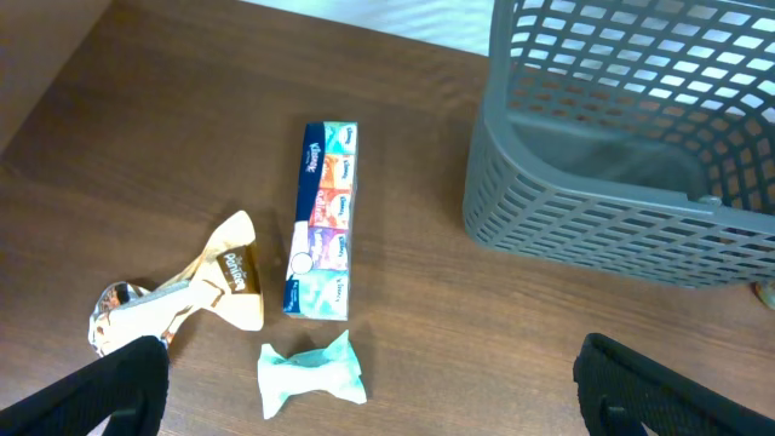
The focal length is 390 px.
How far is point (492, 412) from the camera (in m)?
0.48
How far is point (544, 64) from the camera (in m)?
0.54
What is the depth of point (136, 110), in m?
0.60
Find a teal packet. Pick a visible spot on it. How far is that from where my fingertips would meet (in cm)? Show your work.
Where the fingertips would meet: at (384, 357), depth ~ 9.5 cm
Teal packet: at (321, 369), depth ~ 43.3 cm
Forward = object depth - fingertip depth = 43.3 - 9.5 = 33.8 cm
Right of the fingertips ~ -7.3 cm
Down from the fingertips ~ 13.3 cm
Total distance = sqrt(forward**2 + right**2 + down**2) = sqrt(33.8**2 + (-7.3)**2 + 13.3**2) = 37.0 cm
